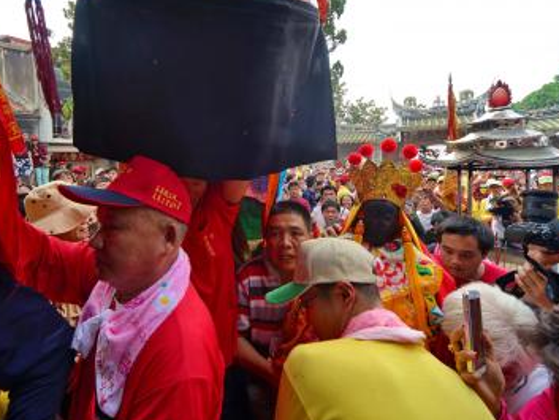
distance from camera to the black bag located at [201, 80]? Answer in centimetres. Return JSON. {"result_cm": 94.7}
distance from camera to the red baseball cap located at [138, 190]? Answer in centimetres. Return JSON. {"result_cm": 99.8}
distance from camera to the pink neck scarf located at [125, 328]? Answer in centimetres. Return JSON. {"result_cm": 99.4}
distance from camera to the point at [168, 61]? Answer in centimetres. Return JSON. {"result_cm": 93.1}
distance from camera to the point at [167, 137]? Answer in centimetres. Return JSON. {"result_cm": 98.7}
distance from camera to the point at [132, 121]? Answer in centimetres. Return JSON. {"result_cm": 99.0}
